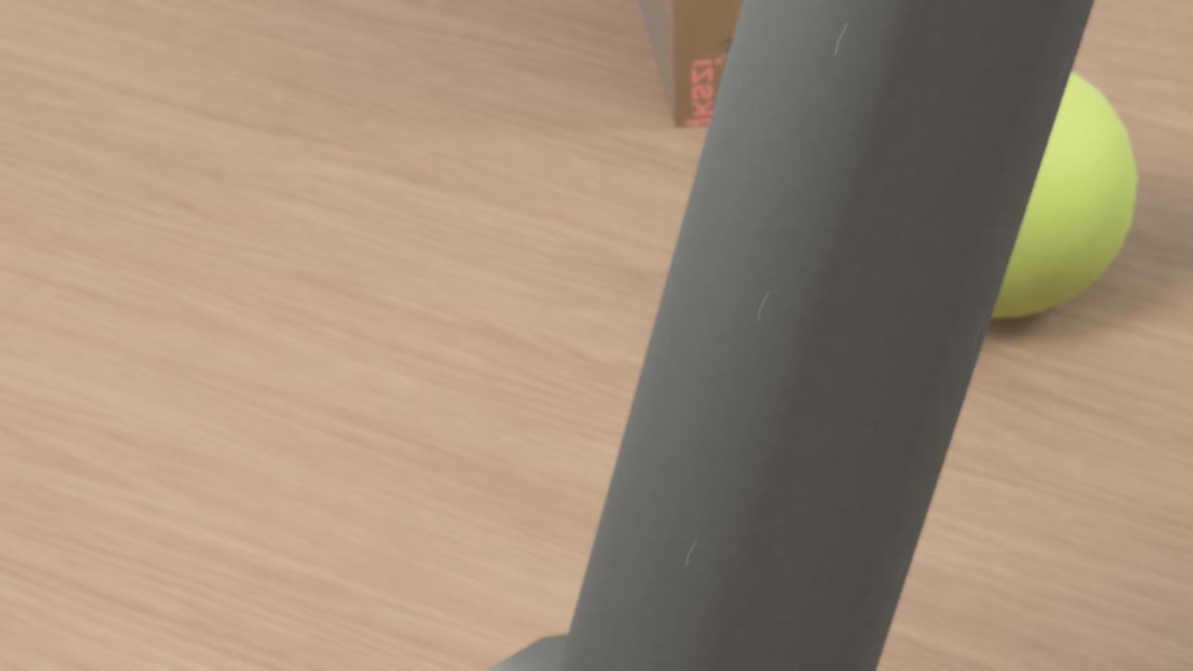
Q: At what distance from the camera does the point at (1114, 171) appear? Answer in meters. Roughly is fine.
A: 0.99
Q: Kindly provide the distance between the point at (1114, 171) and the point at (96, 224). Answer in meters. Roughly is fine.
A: 0.33
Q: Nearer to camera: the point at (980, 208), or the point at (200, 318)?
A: point at (980, 208)
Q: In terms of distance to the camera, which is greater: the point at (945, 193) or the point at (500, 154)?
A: point at (500, 154)
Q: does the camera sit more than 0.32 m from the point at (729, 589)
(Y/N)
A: Y
